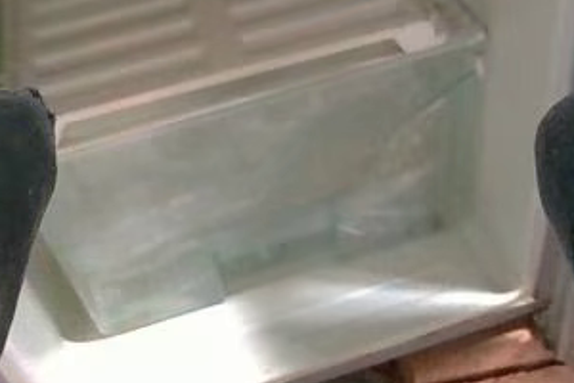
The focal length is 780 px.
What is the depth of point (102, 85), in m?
0.561
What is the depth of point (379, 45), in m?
0.574
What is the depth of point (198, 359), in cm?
67.5
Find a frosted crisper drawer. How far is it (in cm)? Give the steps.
Position in the image: (343, 165)
Edges: (50, 250), (471, 133)
Size in the image = √((471 − 50)² + (250 − 133)²) = 437 px
Actual size ≈ 36.0 cm
Distance from the camera = focal length × actual size / size in the image = 780 × 36.0 / 437 = 64.3 cm
